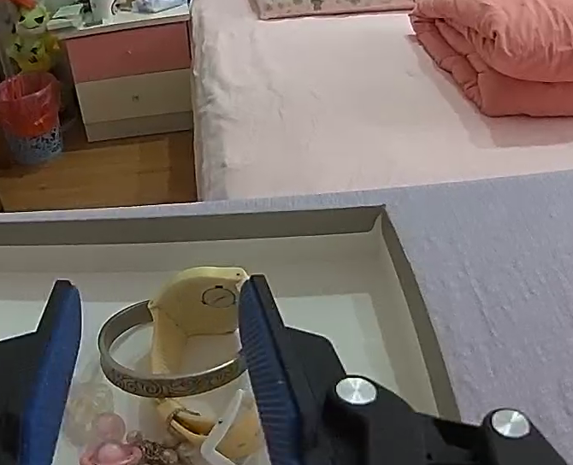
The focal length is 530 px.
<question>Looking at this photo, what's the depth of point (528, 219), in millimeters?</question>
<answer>About 297 mm.</answer>
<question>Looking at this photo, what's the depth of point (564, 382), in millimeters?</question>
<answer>About 208 mm.</answer>
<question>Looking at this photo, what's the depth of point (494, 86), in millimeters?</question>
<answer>About 1019 mm.</answer>
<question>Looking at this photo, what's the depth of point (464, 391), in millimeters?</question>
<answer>About 210 mm.</answer>
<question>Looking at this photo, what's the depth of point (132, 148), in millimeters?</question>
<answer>About 1817 mm.</answer>
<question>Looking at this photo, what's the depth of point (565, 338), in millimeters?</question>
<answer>About 226 mm.</answer>
